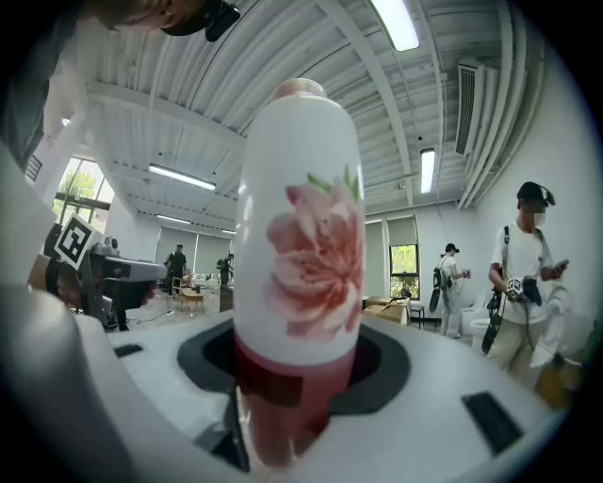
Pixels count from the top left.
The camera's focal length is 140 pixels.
pixel column 216, row 145 observed depth (m) = 1.61
pixel column 172, row 292 range from camera (m) = 3.23
shallower of pixel column 186, row 130 and pixel column 415, row 190 = pixel column 186, row 130
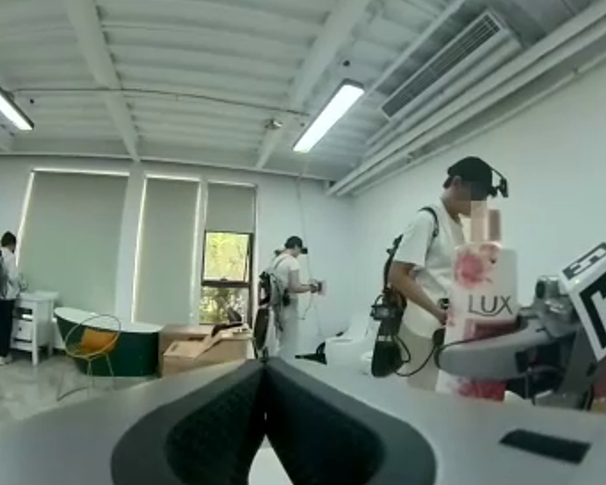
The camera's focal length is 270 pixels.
pixel column 116, row 244 observed depth (m) = 2.92
pixel column 436, row 109 range from camera (m) = 2.08
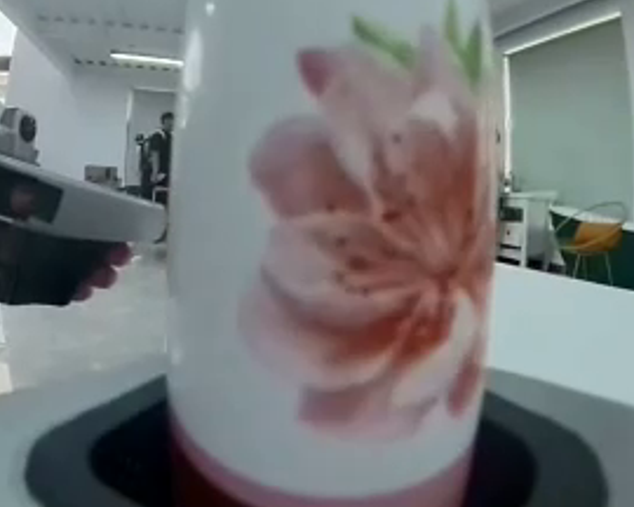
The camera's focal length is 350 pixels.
pixel column 266, row 83 observed depth (m) = 0.08
pixel column 459, row 22 range from camera (m) = 0.08
